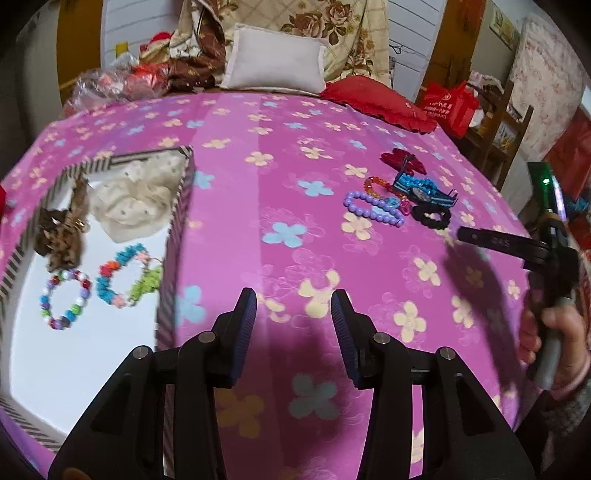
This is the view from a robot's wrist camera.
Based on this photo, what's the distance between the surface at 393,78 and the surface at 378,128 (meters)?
Close to 0.813 meters.
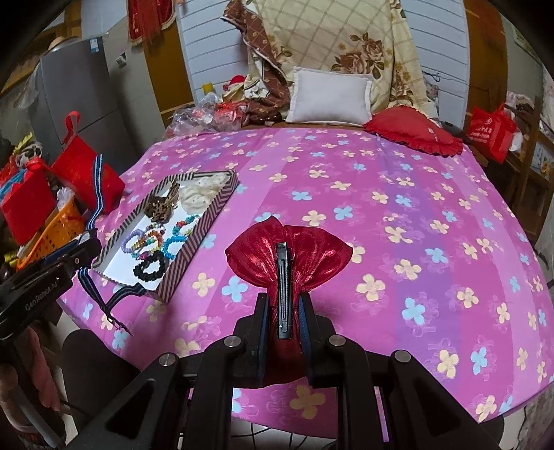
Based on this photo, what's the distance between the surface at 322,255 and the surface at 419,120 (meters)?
Close to 0.834 meters.
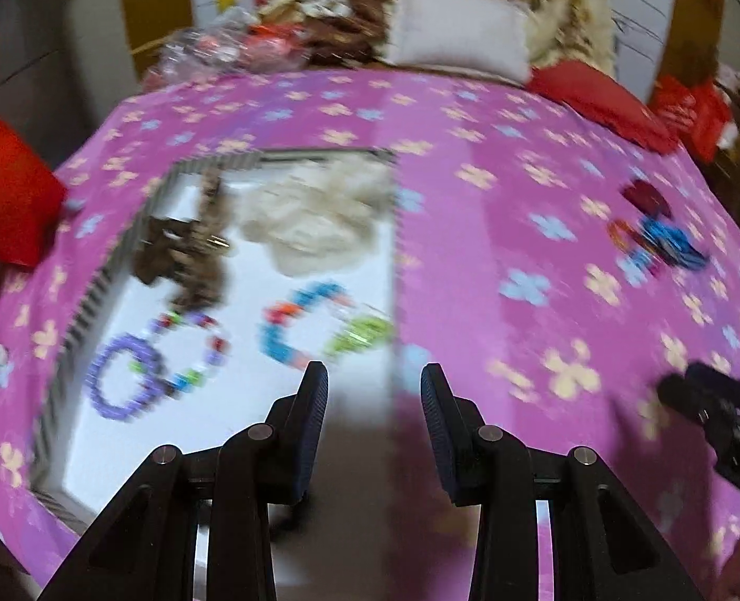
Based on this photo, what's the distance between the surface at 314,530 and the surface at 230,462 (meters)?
Close to 0.105 meters.
